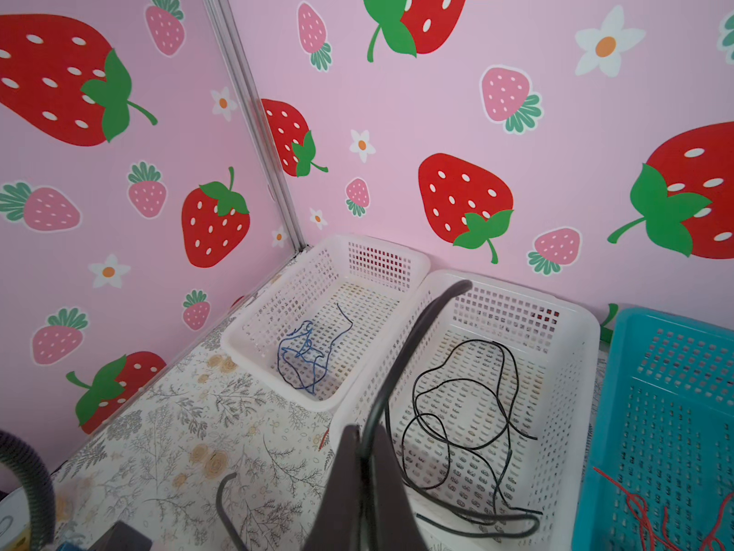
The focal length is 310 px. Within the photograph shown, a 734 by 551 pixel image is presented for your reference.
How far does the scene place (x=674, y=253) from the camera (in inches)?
16.73

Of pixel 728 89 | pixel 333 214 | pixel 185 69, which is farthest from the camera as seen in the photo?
pixel 333 214

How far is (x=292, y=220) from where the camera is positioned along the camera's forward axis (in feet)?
2.887

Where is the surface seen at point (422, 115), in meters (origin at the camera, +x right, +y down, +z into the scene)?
(0.093, -0.251, 0.516)

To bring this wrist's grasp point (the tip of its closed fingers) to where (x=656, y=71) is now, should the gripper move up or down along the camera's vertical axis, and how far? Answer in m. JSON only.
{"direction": "up", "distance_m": 0.260}

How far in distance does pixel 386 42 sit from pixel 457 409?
549 millimetres

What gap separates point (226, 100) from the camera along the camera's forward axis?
0.664m

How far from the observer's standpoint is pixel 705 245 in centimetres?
40.1

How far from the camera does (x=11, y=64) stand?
41.5 cm

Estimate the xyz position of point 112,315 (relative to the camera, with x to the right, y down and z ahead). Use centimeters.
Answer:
(-49.0, 7.1, 59.0)

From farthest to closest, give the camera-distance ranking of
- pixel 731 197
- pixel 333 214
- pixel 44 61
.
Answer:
pixel 333 214 → pixel 44 61 → pixel 731 197

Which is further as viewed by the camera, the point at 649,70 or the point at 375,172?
the point at 375,172

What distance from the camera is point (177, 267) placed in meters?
0.671

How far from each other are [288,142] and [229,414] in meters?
0.558

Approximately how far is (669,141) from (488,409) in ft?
1.308

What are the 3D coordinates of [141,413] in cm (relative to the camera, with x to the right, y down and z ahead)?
(-42.5, 24.1, 58.1)

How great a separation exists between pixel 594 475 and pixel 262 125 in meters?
0.817

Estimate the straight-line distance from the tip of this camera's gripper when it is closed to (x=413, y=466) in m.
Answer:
0.405

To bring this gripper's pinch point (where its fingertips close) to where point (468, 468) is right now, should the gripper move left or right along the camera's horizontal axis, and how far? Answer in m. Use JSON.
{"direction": "right", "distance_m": 0.139}

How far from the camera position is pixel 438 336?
23.05 inches

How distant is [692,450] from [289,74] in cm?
85.2

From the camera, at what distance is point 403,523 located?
0.062m

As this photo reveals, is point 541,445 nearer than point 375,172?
Yes

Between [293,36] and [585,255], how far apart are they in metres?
0.621

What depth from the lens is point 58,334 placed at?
53.2cm

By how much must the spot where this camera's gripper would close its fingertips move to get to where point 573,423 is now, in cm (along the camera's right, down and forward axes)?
(23.6, 10.8, 26.0)

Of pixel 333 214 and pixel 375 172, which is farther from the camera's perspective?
pixel 333 214
